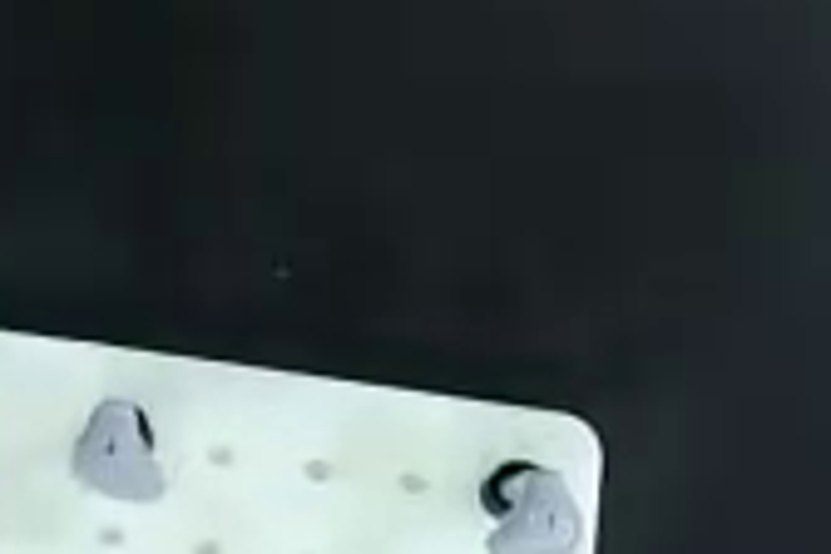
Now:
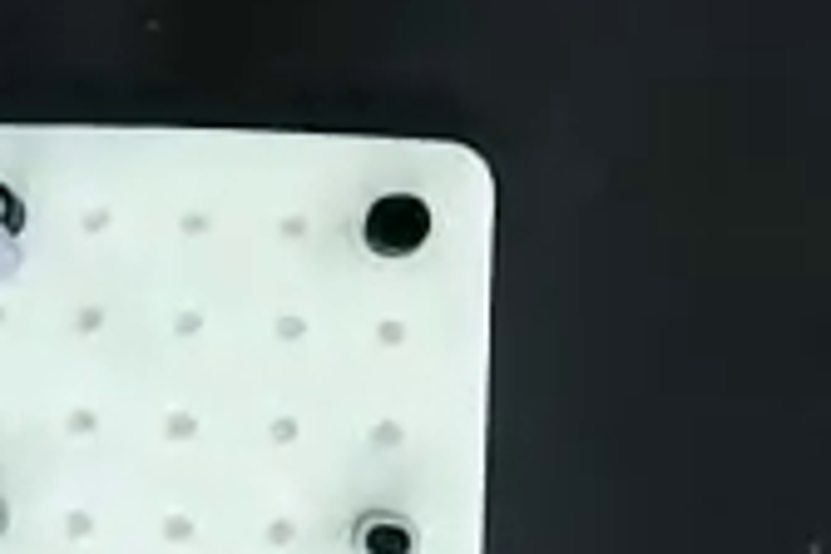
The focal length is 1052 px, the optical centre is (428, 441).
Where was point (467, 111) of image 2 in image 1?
[576, 382]
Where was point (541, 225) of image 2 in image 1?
[645, 495]
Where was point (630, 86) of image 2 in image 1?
[728, 368]
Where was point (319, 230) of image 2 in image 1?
[438, 487]
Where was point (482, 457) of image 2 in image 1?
out of view
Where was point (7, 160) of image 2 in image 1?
[139, 386]
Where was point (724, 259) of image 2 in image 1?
[807, 535]
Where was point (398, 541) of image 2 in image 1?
out of view
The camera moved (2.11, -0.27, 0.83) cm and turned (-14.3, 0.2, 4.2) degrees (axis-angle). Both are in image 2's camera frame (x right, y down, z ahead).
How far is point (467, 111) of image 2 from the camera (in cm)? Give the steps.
In image 1: (576, 382)
Lens distortion: too large to triangulate
Estimated depth ≈ 21.3 cm
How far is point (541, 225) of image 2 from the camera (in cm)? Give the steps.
In image 1: (645, 495)
Lens distortion: small
Without the rotation = (645, 495) rotated by (14.3, -0.2, -4.2) degrees = (639, 213)
Disparity in x = 639 - 541 = 98 px
Pixels from centre = 639 - 428 = 211 px
Depth = (focal length · move right - pixels from centre · move ahead) / disparity = (1052 · 2.11 - 211 · 0.83) / 98 = (2219.72 - 175.13) / 98 = 2044.59 / 98 = 20.9 cm
